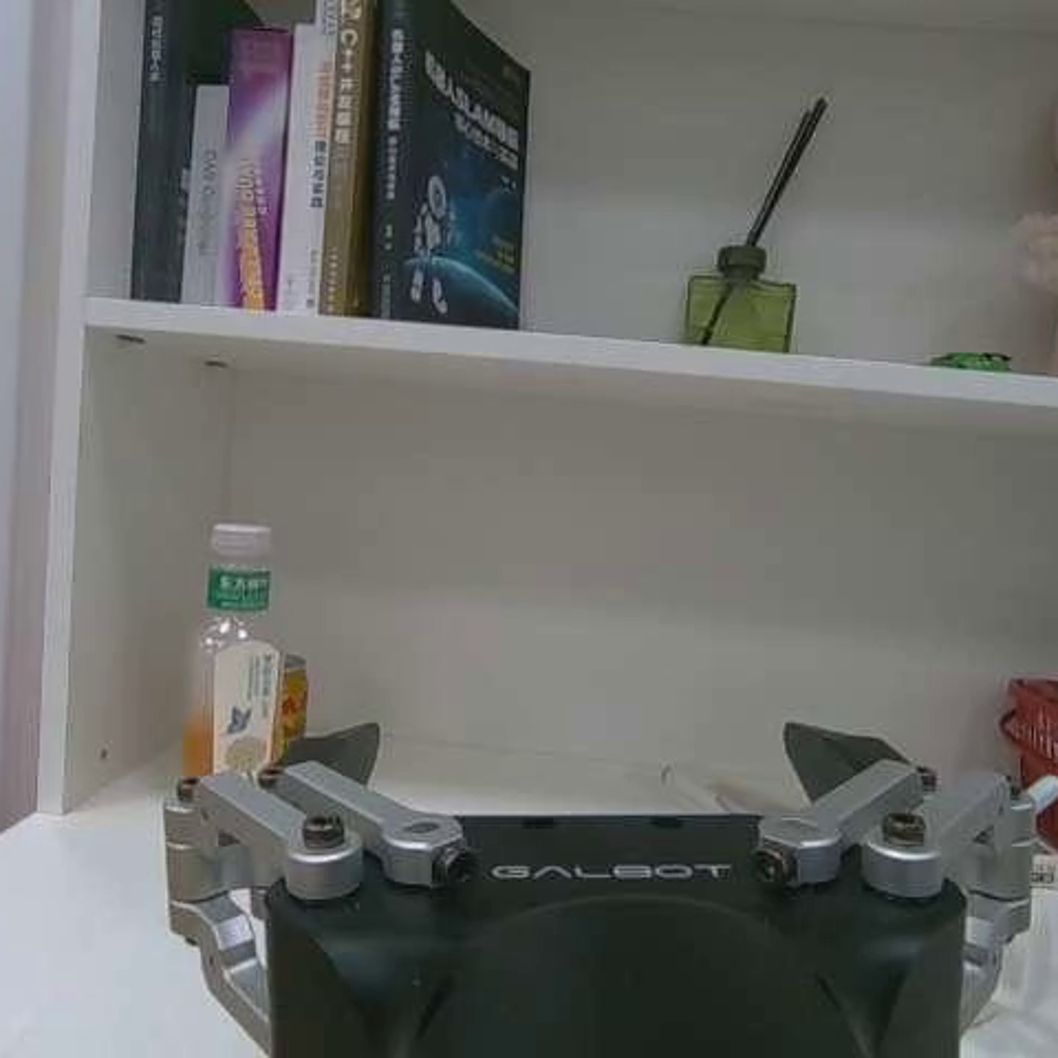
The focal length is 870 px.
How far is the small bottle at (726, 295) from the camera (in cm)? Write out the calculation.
Real span ≈ 8.5 cm
Edge pixels: (689, 292), (795, 301)
Span in pixels = √((795 − 689)² + (301 − 292)²) = 106 px
Distance = focal length × real span / span in pixels = 870 × 8.5 / 106 = 69.8 cm
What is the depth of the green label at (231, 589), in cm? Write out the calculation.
Real span ≈ 4.0 cm
Edge pixels: (207, 588), (269, 592)
Span in pixels = √((269 − 207)² + (592 − 588)²) = 62 px
Distance = focal length × real span / span in pixels = 870 × 4.0 / 62 = 56.1 cm
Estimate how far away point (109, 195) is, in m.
0.56
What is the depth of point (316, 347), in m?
0.55
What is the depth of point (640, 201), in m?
0.75
